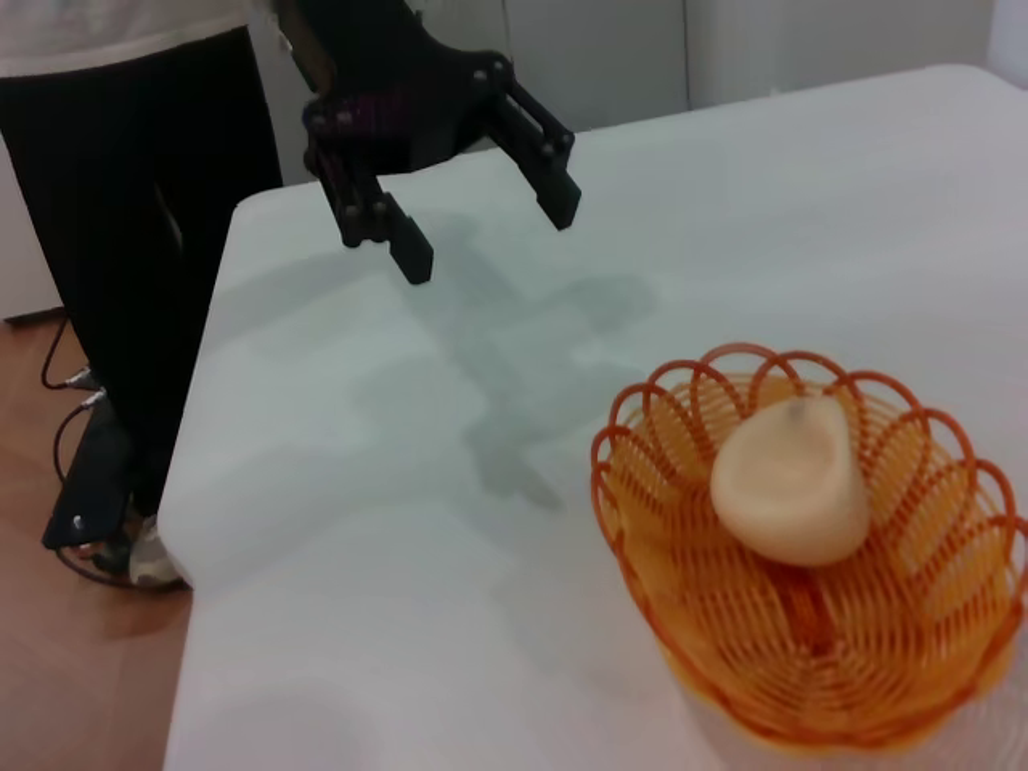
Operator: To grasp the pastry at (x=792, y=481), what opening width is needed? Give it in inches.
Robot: 2.1in
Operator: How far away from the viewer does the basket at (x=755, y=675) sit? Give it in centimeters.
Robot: 33.0cm
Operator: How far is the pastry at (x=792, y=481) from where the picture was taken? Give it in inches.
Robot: 13.9in
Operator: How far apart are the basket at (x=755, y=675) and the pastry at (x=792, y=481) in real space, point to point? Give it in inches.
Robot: 2.7in
